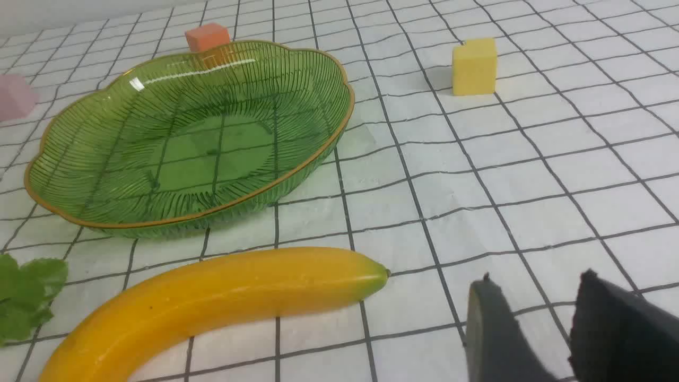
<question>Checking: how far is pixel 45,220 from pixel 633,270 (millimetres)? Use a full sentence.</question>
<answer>Going straight from pixel 45,220 to pixel 633,270 covers 395 mm.</answer>
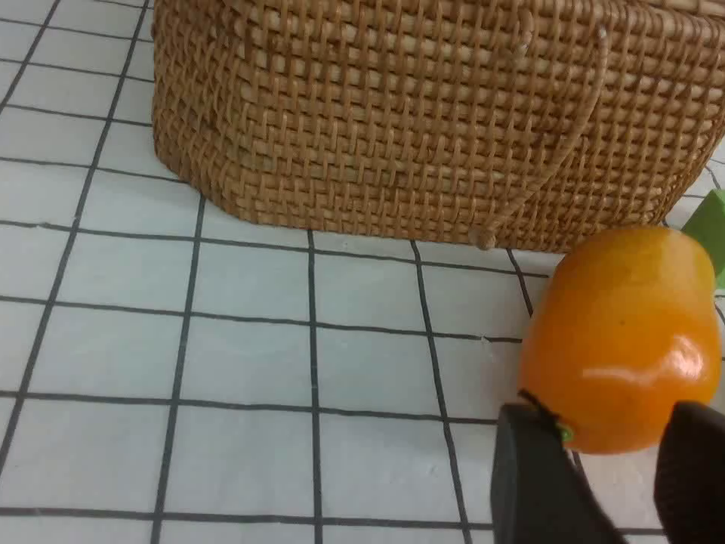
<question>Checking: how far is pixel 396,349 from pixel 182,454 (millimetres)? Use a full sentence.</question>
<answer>Going straight from pixel 396,349 to pixel 182,454 covers 94 mm.</answer>
